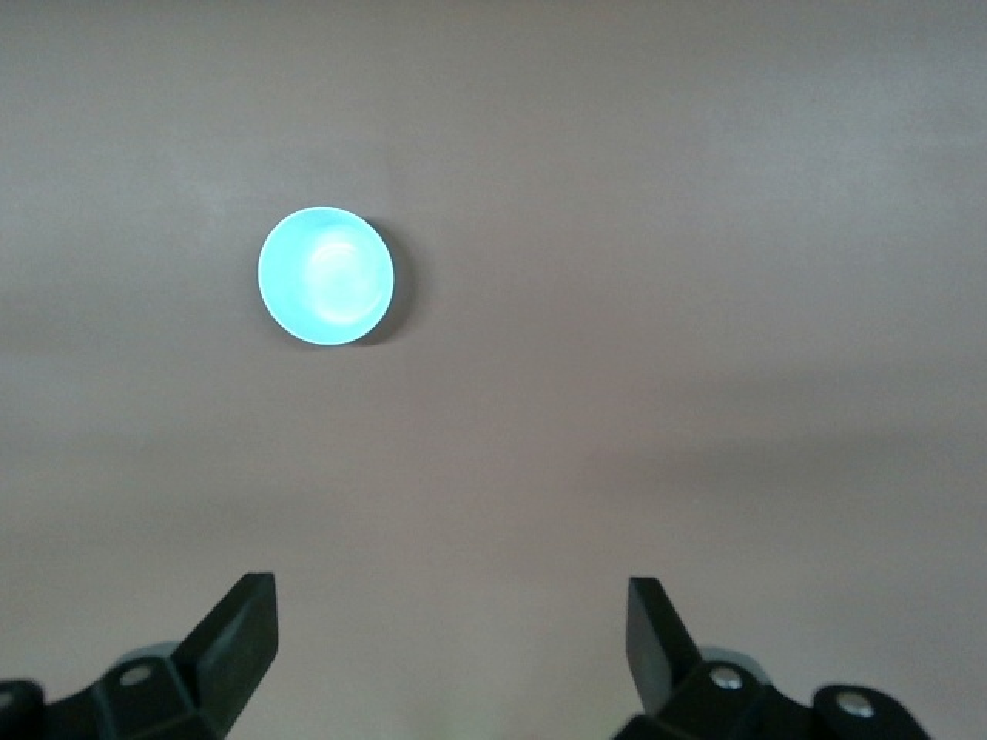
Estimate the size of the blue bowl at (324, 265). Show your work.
True size ≈ 12.2 cm
Opposite edges: (326, 207), (326, 344)
Size in pixels = 344 - 207 = 137 px
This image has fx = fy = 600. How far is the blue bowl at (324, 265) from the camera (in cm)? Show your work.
Distance from the camera = focal length · true size / size in pixels = 600 · 12.2 / 137 = 53.4 cm
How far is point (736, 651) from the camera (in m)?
0.621
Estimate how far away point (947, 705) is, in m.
0.626
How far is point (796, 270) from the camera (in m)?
0.549
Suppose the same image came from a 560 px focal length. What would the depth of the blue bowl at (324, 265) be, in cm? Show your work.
Distance from the camera = focal length · true size / size in pixels = 560 · 12.2 / 137 = 49.9 cm
